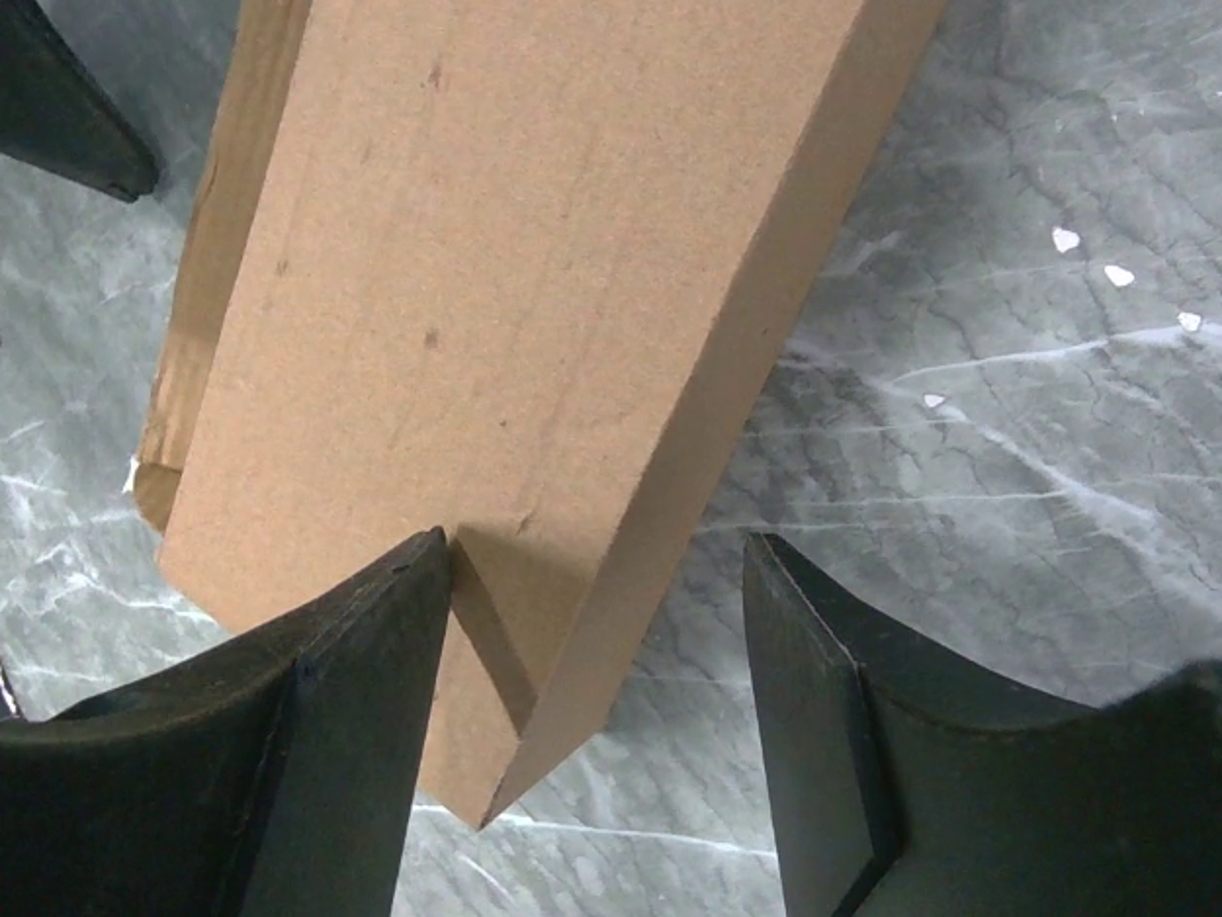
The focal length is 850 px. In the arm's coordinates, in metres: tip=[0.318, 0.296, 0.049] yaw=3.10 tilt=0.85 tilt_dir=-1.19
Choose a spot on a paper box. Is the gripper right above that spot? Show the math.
Paper box: pixel (511, 272)
Spot straight below the gripper: (598, 550)
Offset right in the image ≈ -0.009 m
Offset up in the image ≈ 0.048 m
Image right, in the arm's axes = (cos(yaw), sin(yaw)) = (cos(3.10), sin(3.10)) = (-0.999, 0.042)
Image up, in the arm's axes = (-sin(yaw), cos(yaw)) = (-0.042, -0.999)
Move = offset right · image right + offset up · image up = -0.009 · (-0.999, 0.042) + 0.048 · (-0.042, -0.999) = (0.007, -0.048) m
Target = tip + move = (0.318, 0.296) + (0.007, -0.048) = (0.325, 0.248) m
Length of the move = √(0.007² + (-0.048)²) = 0.049 m
Lined up (within 0.02 m)? 0.049 ≥ 0.02, so no
